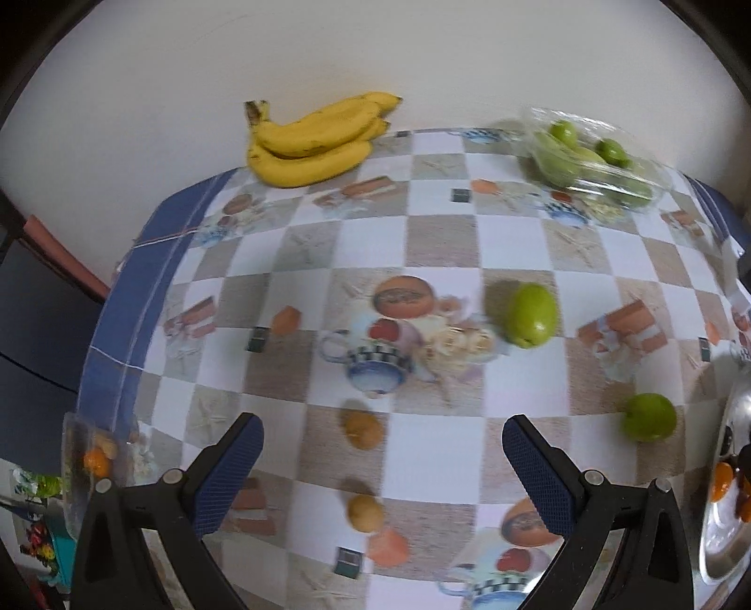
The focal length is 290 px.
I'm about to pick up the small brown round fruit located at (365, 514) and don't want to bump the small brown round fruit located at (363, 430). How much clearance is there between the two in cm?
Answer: 3.2
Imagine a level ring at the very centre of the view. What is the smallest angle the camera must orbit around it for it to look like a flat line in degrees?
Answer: 59
